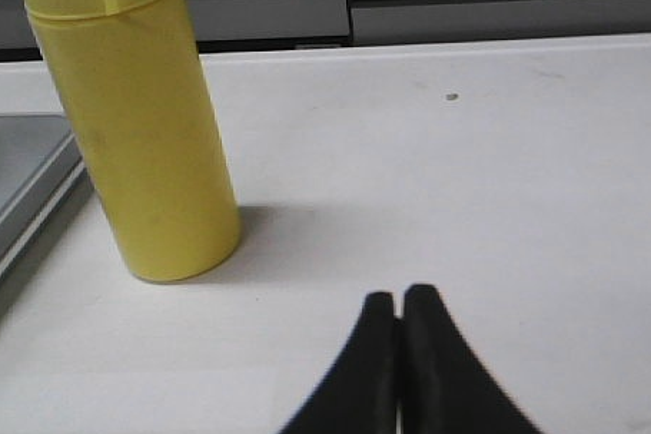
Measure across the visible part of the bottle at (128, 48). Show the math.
True size ≈ 5.9 cm
Endpoints: (52, 74), (190, 27)
Apparent size = √((190 - 52)² + (74 - 27)²) = 146 px
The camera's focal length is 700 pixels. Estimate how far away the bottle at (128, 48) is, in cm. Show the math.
Distance from the camera = focal length · true size / apparent size = 700 · 5.9 / 146 = 28.3 cm
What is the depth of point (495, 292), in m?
0.337
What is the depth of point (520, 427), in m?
0.075
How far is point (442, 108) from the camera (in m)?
0.490
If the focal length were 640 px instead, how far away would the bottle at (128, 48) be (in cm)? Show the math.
Distance from the camera = focal length · true size / apparent size = 640 · 5.9 / 146 = 25.9 cm
